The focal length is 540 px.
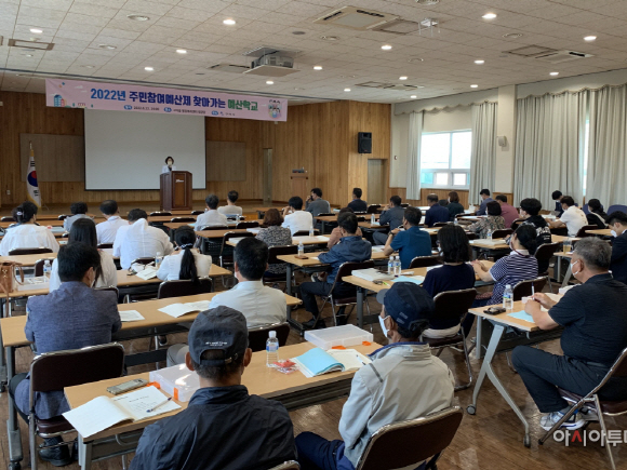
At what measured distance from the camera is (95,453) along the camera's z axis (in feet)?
7.10

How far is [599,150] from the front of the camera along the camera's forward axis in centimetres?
1200

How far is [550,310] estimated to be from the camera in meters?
3.08

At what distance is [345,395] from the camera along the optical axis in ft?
8.98

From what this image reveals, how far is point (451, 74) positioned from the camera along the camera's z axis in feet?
39.4

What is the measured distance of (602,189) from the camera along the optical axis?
12001 mm

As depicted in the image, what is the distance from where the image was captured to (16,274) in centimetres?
461

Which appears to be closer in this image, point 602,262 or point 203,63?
point 602,262

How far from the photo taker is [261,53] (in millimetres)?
9979

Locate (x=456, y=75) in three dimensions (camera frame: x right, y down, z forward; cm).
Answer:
(327, -364, 1216)

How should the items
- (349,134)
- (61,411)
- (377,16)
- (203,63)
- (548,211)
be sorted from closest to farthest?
(61,411), (377,16), (203,63), (548,211), (349,134)

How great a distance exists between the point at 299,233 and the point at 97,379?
17.3 ft

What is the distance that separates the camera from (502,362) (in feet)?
15.8

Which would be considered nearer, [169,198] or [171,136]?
[169,198]

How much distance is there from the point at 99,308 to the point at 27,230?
3639 mm

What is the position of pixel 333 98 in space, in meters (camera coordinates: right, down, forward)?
(0.63, -4.23, 16.68)

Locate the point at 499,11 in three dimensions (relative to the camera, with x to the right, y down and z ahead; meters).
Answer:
(2.53, -3.03, 7.22)

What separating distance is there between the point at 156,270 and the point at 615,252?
4.72 meters

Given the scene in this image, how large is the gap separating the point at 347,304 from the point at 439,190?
11811mm

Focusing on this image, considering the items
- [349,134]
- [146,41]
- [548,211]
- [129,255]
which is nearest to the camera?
[129,255]

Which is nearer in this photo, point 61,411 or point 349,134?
point 61,411

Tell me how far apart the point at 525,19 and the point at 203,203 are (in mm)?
13580

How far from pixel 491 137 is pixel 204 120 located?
32.7ft
